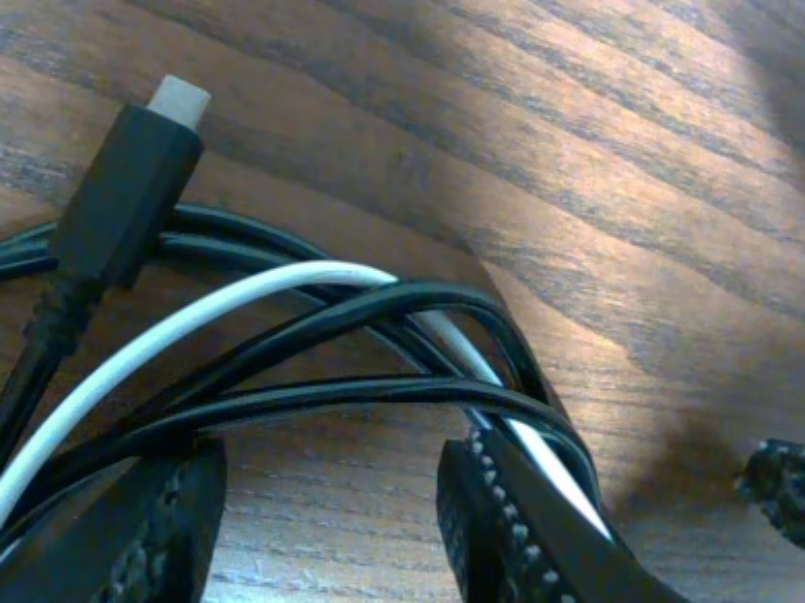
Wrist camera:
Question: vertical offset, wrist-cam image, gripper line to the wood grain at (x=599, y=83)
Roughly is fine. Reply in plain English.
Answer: Jog 4 centimeters up.

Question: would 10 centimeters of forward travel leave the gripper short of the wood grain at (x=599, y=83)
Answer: no

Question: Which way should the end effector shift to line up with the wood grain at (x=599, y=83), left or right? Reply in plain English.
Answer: For the wood grain at (x=599, y=83), it's right.

